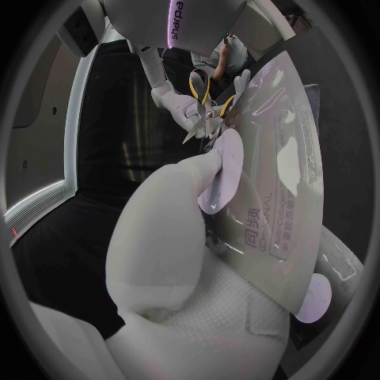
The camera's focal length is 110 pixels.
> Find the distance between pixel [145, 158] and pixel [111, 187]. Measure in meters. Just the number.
0.597
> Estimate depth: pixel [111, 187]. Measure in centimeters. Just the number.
123.1
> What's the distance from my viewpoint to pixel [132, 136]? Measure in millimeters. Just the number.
1127
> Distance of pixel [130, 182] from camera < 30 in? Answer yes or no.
No.
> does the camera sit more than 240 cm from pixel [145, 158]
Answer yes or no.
No.
